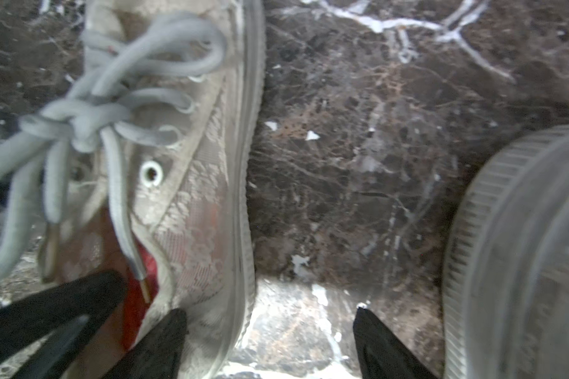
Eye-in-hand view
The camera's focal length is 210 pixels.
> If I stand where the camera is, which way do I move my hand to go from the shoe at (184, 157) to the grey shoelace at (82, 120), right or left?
Left
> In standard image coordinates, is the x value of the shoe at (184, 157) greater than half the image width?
No
